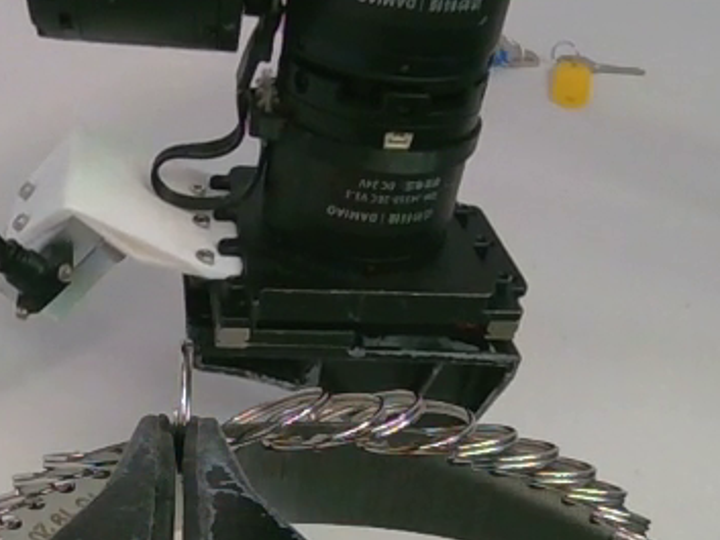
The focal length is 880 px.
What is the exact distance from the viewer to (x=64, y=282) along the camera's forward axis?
248 millimetres

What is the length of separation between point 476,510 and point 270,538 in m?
0.08

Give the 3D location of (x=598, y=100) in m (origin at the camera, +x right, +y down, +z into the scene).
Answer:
(0.143, -0.104, 0.594)

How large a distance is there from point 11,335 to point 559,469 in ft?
0.97

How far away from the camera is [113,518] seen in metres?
0.09

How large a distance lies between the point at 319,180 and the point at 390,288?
3.6cm

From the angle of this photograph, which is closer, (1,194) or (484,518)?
(484,518)

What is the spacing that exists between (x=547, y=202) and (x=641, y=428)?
0.16 meters

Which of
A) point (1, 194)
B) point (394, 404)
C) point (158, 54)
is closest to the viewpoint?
point (394, 404)

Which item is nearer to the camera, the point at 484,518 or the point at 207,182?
the point at 484,518

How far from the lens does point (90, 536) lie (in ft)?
0.28

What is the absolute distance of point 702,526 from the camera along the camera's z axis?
35.3 centimetres

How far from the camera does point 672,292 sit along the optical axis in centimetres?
45.7

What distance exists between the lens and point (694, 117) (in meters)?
0.59

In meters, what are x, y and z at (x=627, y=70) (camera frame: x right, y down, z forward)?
(0.168, -0.128, 0.625)

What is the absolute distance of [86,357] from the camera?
0.38 meters

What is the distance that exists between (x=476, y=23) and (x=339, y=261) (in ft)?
0.24

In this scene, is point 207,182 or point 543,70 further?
point 543,70

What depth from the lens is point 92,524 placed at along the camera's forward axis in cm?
9.0

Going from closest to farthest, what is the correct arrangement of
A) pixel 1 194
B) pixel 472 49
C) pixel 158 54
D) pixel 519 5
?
pixel 472 49
pixel 1 194
pixel 158 54
pixel 519 5

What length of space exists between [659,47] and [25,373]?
488mm

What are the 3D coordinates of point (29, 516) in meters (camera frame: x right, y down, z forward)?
(-0.062, 0.046, 0.154)

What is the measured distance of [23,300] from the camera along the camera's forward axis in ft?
0.80
